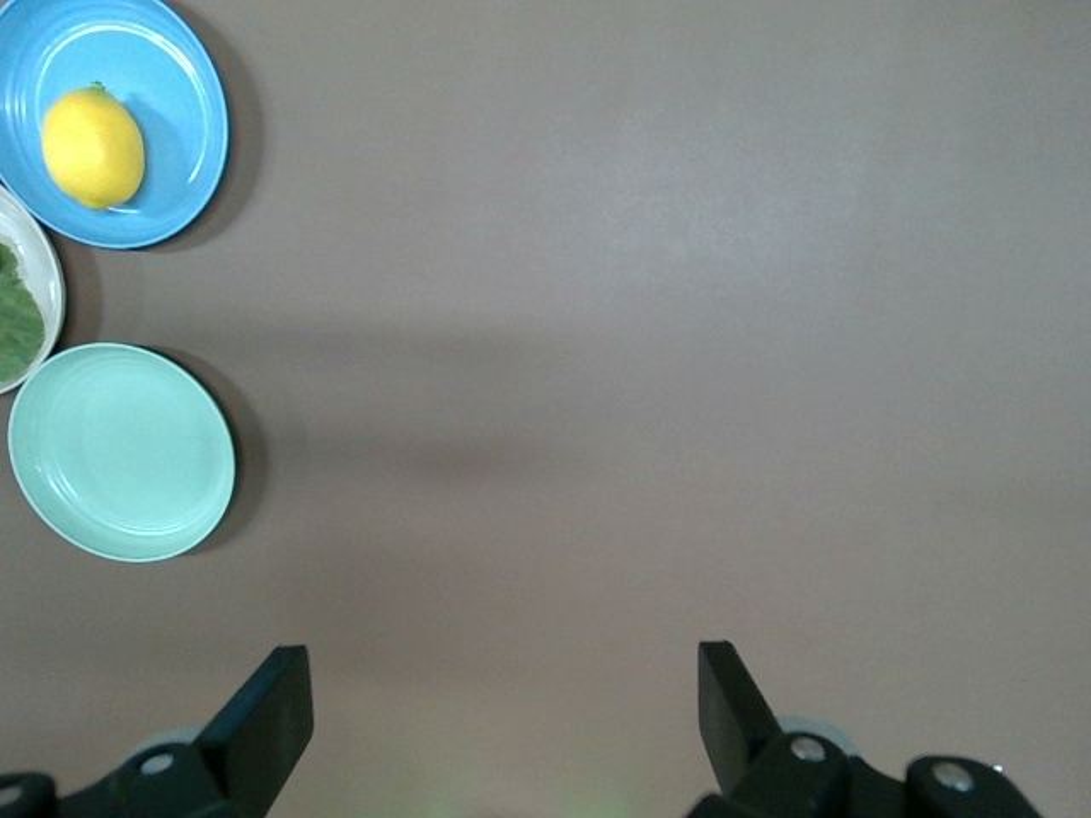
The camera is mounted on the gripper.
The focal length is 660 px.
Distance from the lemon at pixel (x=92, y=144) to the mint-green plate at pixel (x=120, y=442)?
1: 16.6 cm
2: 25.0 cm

2

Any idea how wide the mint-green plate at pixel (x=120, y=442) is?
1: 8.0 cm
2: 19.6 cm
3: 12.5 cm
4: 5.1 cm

2

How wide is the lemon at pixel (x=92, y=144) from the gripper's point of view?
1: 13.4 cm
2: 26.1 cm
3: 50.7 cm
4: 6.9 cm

4

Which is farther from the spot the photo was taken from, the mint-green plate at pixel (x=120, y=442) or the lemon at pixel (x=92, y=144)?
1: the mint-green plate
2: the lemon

1

